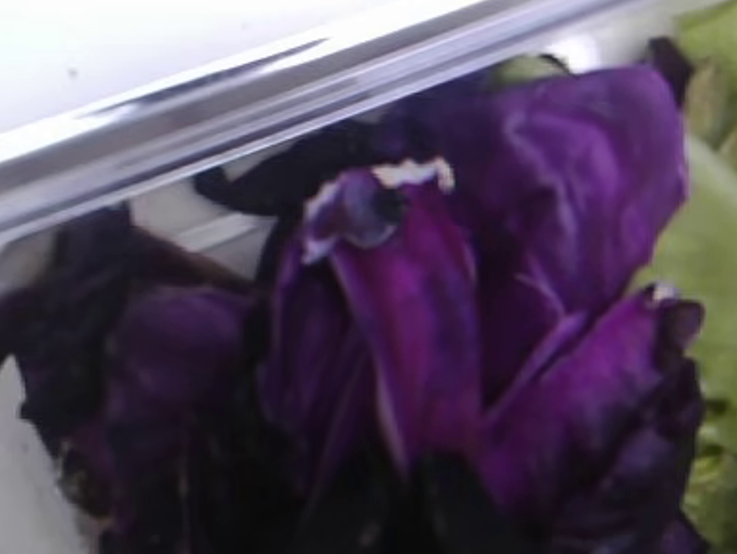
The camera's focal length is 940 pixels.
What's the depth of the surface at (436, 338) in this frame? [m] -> Its depth is about 0.119 m.
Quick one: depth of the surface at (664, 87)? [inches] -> 5.1 in.
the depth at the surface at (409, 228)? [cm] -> It's 11.8 cm away.
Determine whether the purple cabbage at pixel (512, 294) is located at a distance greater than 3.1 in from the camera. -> yep
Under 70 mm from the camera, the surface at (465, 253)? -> nope
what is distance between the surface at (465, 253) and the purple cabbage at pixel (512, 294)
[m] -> Somewhere around 0.010 m.
